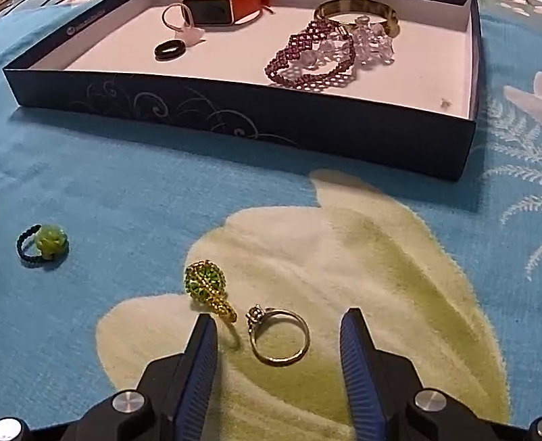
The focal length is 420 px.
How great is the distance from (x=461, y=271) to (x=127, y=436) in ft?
0.394

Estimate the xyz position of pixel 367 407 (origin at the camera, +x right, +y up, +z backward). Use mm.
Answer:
(22, -42, -84)

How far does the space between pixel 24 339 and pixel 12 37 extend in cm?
41.5

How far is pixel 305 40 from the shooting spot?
9.43 inches

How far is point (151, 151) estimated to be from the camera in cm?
20.0

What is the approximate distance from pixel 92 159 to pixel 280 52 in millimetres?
124

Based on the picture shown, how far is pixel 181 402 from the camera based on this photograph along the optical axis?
8.1 cm

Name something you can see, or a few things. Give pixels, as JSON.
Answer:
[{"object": "gold-and-green ring", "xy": [211, 286]}, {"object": "thin silver ring", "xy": [278, 337]}]

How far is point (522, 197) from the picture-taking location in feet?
0.514

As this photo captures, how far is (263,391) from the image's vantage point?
0.387 feet

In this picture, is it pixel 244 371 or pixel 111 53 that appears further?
pixel 111 53

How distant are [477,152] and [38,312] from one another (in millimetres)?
205

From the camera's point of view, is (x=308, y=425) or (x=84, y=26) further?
(x=84, y=26)

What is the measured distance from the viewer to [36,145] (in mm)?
221

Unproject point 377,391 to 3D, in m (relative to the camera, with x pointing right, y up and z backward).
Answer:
(0.023, -0.037, -0.081)

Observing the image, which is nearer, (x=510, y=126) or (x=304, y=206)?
(x=304, y=206)

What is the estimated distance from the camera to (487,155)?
0.578 feet

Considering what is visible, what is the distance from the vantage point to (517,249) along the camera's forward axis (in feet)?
0.458
